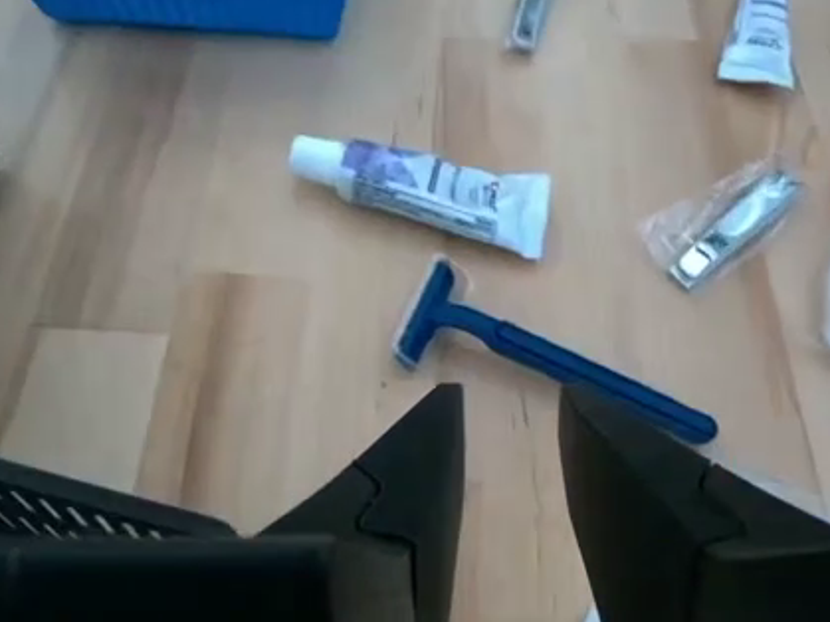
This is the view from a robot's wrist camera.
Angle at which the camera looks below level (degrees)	63 degrees
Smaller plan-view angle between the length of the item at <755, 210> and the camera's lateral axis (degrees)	39 degrees
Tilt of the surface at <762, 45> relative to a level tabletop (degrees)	16 degrees
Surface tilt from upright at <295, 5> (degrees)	5 degrees
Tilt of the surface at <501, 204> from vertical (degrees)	83 degrees
